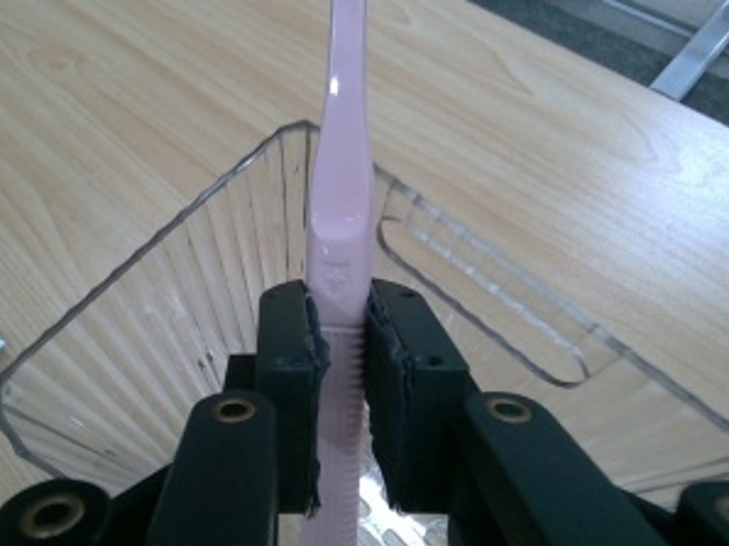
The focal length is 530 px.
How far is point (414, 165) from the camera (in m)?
0.264
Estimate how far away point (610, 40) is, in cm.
119.4
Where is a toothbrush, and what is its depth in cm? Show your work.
Pixel: (338, 238)
Edges: (312, 293), (369, 294)
Apparent size = √((369 − 312)² + (294 − 293)²) = 57 px
Actual size ≈ 1.0 cm
Distance from the camera = focal length × actual size / apparent size = 530 × 1.0 / 57 = 9.3 cm
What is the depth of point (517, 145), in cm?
26.9
